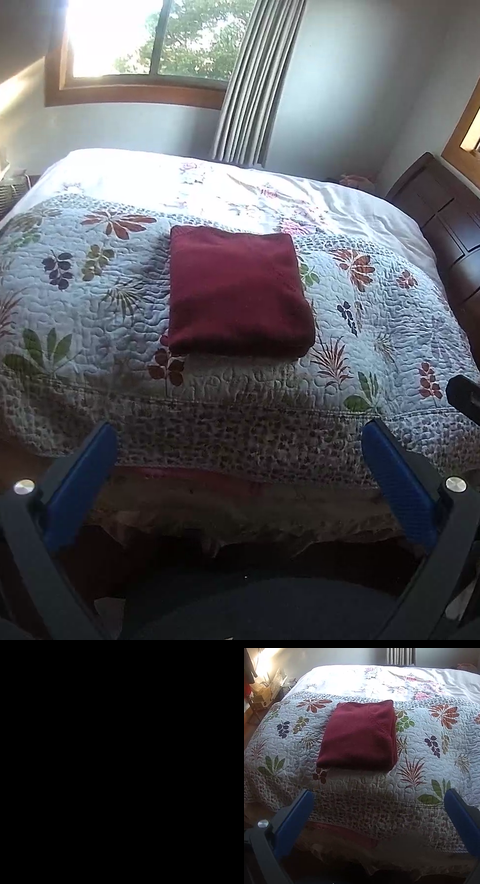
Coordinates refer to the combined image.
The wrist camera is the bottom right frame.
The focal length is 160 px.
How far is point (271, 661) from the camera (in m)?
2.109
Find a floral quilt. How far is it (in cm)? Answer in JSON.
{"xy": [456, 742], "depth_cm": 60.9}
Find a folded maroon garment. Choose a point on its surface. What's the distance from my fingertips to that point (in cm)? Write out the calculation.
Where the fingertips would meet: at (380, 790), depth ≈ 12.9 cm
Folded maroon garment: at (359, 735), depth ≈ 47.7 cm
Ahead = object depth − fingertip depth = 47.7 − 12.9 = 34.8 cm
Right of the fingertips ≈ -6.0 cm
Down from the fingertips ≈ -6.9 cm
Straight-line distance = √(ahead² + right² + down²) = √(34.8² + (-6.0)² + (-6.9)²) = 36.0 cm
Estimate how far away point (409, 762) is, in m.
0.484
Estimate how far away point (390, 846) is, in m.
0.492
